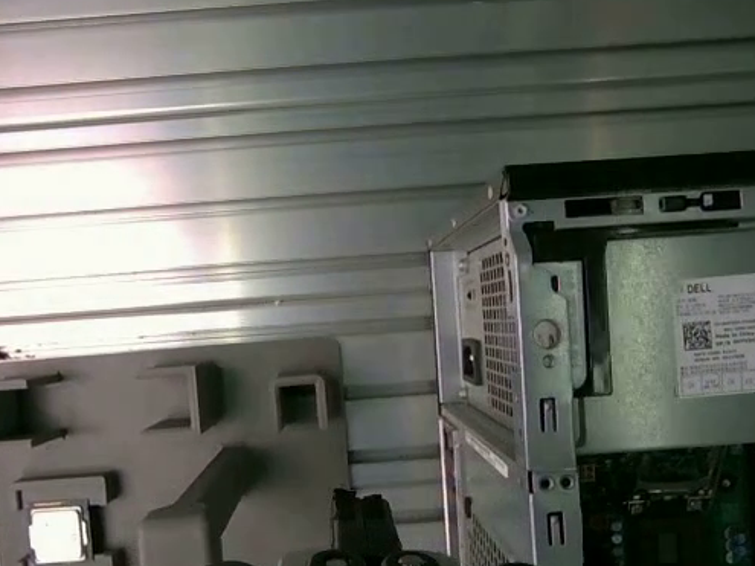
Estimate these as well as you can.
gripper opening for the cpu (meters)	0.03
the cpu camera distance (meters)	0.35
